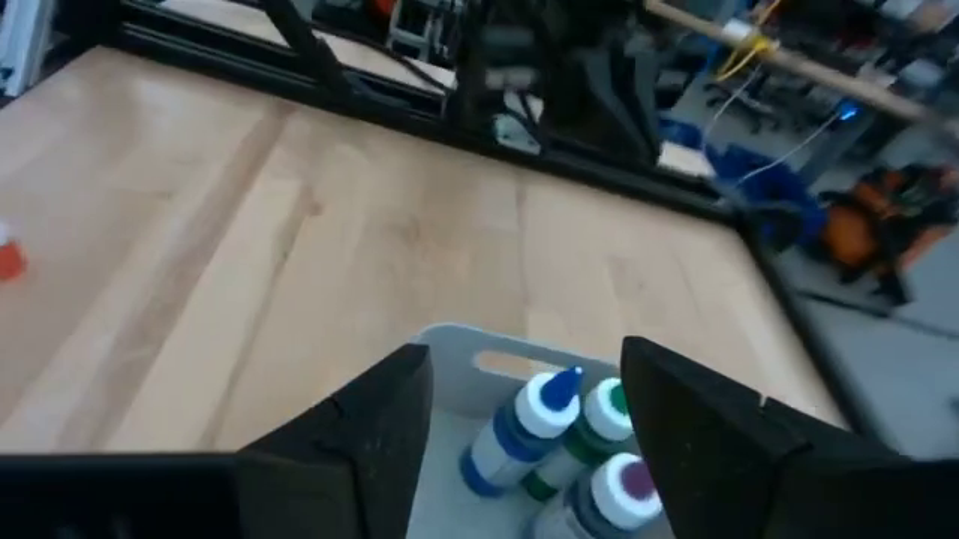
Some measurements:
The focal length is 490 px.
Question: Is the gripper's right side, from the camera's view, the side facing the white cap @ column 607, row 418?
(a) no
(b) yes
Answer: b

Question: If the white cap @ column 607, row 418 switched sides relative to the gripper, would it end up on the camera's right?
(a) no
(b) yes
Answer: a

